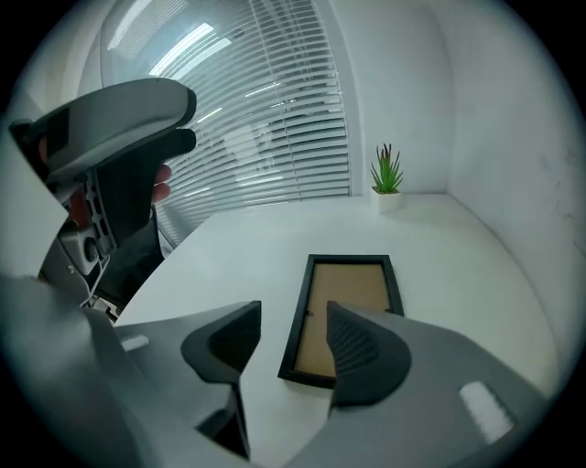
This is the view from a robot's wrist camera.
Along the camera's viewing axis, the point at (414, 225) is 22 centimetres out.
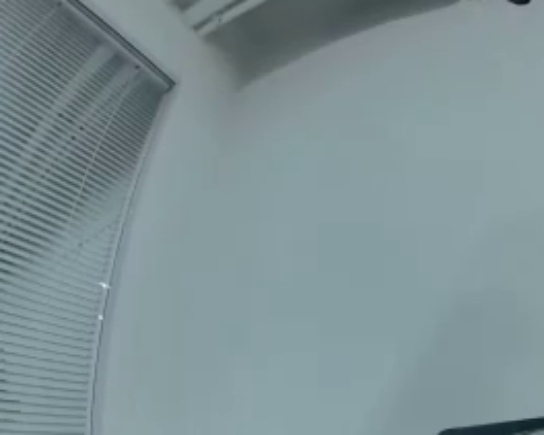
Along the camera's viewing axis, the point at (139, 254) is 106 centimetres out.
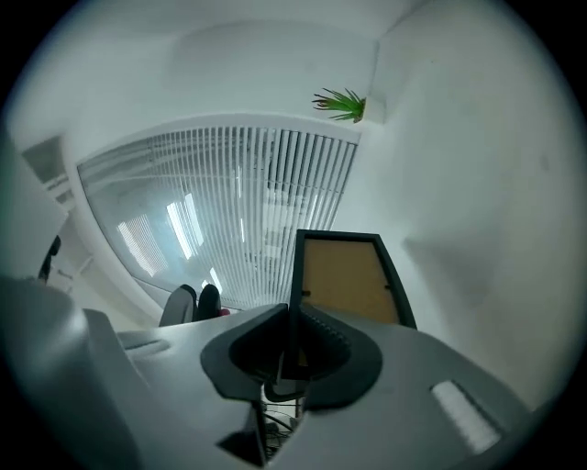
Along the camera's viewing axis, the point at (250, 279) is 75 centimetres out.
